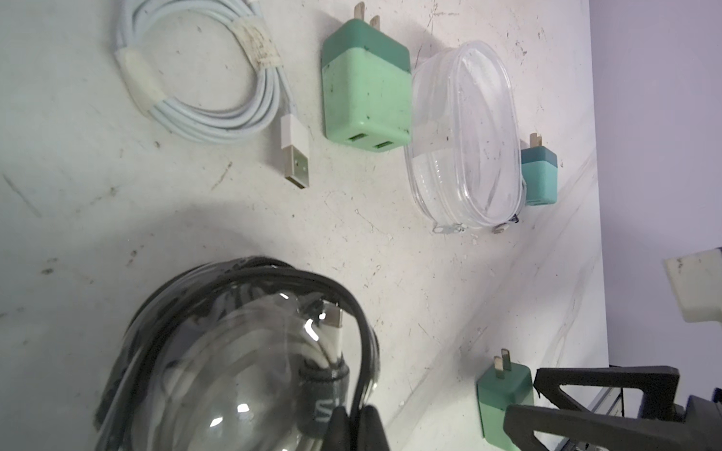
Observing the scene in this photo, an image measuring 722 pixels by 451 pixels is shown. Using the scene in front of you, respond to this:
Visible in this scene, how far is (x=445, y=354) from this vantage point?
0.216 metres

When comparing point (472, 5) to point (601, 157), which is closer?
point (472, 5)

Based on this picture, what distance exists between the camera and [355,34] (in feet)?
0.478

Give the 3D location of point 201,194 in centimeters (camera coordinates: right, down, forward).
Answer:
(-5.9, -1.0, 12.0)

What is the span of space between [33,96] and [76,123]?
0.011m

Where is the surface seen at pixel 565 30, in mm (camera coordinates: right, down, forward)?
(284, -253, 469)

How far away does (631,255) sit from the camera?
1.836 ft

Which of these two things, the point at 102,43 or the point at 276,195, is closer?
the point at 102,43

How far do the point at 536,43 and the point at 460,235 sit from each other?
10.92 inches

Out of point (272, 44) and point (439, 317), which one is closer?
point (272, 44)

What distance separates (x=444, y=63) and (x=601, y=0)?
2.114 feet

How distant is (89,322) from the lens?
0.312ft

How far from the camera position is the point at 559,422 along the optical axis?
0.533 ft

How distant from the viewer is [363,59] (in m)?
0.145

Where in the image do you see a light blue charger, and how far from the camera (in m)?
[538,176], 0.298 m

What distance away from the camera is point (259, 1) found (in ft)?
0.469

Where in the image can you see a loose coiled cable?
(198, 56)

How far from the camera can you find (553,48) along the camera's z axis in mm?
429

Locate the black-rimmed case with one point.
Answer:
(223,397)

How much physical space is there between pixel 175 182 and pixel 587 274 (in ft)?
1.758
